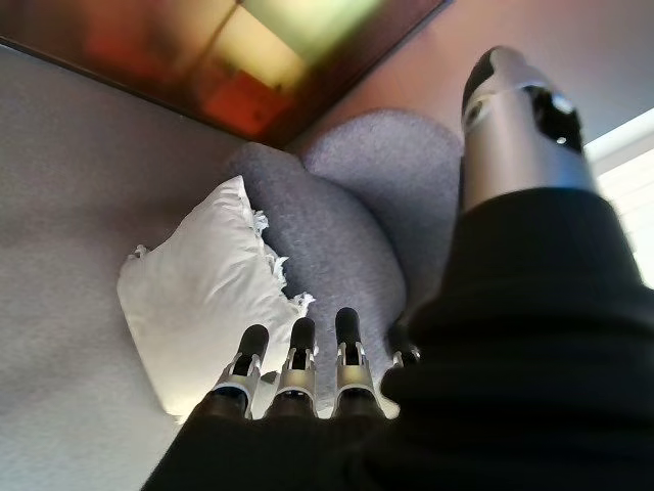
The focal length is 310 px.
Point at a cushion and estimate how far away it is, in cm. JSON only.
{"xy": [191, 294], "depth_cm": 57.5}
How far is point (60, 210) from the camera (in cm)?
70.7
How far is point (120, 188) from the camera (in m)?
0.842
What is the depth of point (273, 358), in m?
0.540
